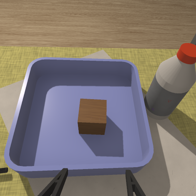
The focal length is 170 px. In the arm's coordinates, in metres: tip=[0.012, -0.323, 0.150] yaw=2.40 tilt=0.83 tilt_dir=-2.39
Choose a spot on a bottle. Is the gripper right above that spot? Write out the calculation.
Bottle: pixel (172, 82)
Going straight down, the gripper lands at: (93, 194)
Offset right in the picture ≈ 0.108 m
Offset up in the picture ≈ 0.145 m
Picture right, in the arm's axes = (cos(yaw), sin(yaw)) = (cos(2.40), sin(2.40)) = (-0.737, 0.675)
Picture up, in the arm's axes = (-sin(yaw), cos(yaw)) = (-0.675, -0.737)
Move = offset right × picture right + offset up × picture up = 0.108 × (-0.737, 0.675) + 0.145 × (-0.675, -0.737) = (-0.177, -0.034) m
Target = tip + move = (0.012, -0.323) + (-0.177, -0.034) = (-0.165, -0.357) m
Length of the move = √((-0.177)² + (-0.034)²) = 0.180 m
Lined up (within 0.02 m)? 0.180 ≥ 0.02, so no
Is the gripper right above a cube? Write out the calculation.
Cube: pixel (92, 116)
Going straight down, the gripper lands at: (93, 194)
Offset right in the picture ≈ -0.010 m
Offset up in the picture ≈ 0.109 m
Picture right, in the arm's axes = (cos(yaw), sin(yaw)) = (cos(2.40), sin(2.40)) = (-0.737, 0.675)
Picture up, in the arm's axes = (-sin(yaw), cos(yaw)) = (-0.675, -0.737)
Move = offset right × picture right + offset up × picture up = -0.010 × (-0.737, 0.675) + 0.109 × (-0.675, -0.737) = (-0.066, -0.087) m
Target = tip + move = (0.012, -0.323) + (-0.066, -0.087) = (-0.054, -0.410) m
Length of the move = √((-0.066)² + (-0.087)²) = 0.109 m
Lined up (within 0.02 m)? 0.109 ≥ 0.02, so no
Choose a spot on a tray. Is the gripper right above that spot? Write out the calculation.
Tray: pixel (57, 115)
Going straight down, the gripper lands at: (93, 194)
Offset right in the picture ≈ -0.078 m
Offset up in the picture ≈ 0.131 m
Picture right, in the arm's axes = (cos(yaw), sin(yaw)) = (cos(2.40), sin(2.40)) = (-0.737, 0.675)
Picture up, in the arm's axes = (-sin(yaw), cos(yaw)) = (-0.675, -0.737)
Move = offset right × picture right + offset up × picture up = -0.078 × (-0.737, 0.675) + 0.131 × (-0.675, -0.737) = (-0.031, -0.149) m
Target = tip + move = (0.012, -0.323) + (-0.031, -0.149) = (-0.019, -0.472) m
Length of the move = √((-0.031)² + (-0.149)²) = 0.152 m
Lined up (within 0.02 m)? 0.152 ≥ 0.02, so no
